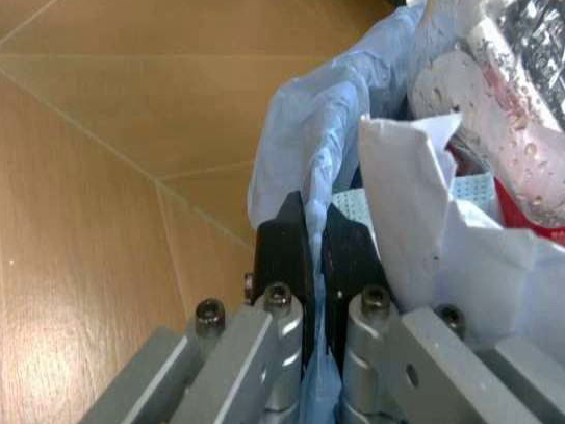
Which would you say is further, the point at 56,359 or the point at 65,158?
the point at 65,158

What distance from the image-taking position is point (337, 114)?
0.392ft

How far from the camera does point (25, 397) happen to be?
0.808 feet

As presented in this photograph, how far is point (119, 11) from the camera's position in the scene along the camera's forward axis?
0.427m

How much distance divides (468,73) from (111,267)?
30.2 centimetres

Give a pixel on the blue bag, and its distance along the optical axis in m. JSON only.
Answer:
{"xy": [308, 160], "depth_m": 0.122}

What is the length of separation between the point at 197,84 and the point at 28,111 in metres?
0.182

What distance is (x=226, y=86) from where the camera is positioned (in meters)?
0.450

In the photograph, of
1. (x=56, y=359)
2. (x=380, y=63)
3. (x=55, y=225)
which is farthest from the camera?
(x=55, y=225)

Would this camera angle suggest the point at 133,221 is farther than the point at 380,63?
Yes

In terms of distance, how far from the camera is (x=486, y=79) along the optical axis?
126mm

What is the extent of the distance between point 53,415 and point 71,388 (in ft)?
0.056

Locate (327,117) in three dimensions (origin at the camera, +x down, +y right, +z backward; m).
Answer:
(-0.025, 0.016, -0.119)

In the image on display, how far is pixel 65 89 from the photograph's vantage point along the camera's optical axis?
1.173ft

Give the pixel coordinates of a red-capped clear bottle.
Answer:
[515, 77]

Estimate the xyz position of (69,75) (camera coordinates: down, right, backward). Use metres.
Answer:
(-0.113, -0.235, -0.366)

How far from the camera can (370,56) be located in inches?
5.34

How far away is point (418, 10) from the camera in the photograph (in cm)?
14.3

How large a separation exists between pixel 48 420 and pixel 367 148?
0.281 m
